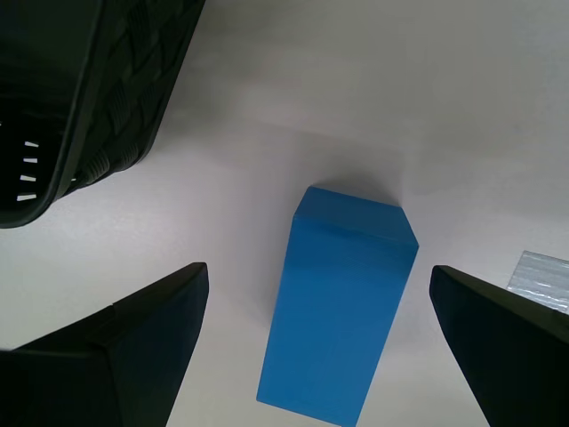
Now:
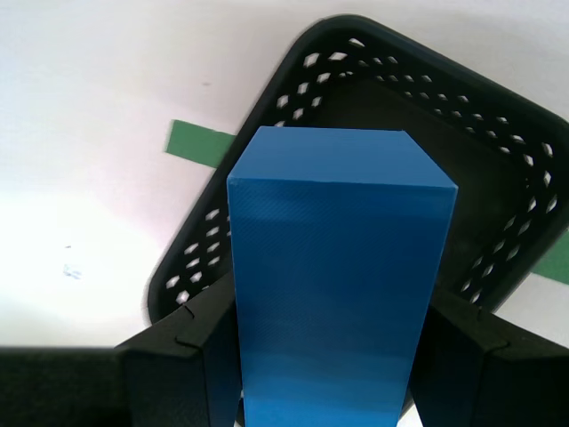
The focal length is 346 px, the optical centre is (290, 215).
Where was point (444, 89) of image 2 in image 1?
out of view
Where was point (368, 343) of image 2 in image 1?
moved
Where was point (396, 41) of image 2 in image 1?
out of view
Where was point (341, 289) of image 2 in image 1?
moved
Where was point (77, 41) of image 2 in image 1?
out of view
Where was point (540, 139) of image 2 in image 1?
out of view
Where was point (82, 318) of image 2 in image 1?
out of view
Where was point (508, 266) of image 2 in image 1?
out of view
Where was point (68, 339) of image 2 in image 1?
out of view
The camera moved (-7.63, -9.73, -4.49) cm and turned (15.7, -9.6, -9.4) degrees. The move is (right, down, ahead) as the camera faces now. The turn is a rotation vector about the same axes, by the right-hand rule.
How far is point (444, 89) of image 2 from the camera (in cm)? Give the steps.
Same point in image 1: out of view, so can't triangulate
Depth ≈ 15.1 cm
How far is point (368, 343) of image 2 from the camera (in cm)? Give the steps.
Same point in image 1: it moved, so can't triangulate
Depth ≈ 7.6 cm
